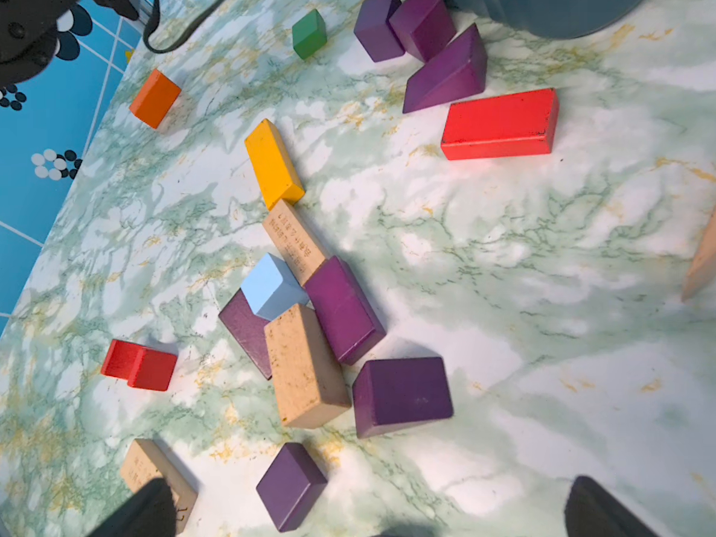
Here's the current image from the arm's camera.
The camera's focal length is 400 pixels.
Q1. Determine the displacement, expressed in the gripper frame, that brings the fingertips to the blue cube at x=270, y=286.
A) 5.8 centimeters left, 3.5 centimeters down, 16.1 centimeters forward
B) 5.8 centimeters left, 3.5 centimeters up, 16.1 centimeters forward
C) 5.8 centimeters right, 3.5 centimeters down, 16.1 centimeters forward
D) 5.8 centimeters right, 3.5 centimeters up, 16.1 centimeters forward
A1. A

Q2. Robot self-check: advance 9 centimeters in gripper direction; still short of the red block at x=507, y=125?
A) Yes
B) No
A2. A

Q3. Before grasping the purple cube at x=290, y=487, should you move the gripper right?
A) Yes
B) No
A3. B

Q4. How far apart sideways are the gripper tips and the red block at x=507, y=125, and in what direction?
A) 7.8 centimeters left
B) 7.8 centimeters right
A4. B

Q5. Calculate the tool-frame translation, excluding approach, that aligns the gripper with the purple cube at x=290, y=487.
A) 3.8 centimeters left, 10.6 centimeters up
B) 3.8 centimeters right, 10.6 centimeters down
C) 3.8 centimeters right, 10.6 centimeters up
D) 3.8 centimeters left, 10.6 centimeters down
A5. D

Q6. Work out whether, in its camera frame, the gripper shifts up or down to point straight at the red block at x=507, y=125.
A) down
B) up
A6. B

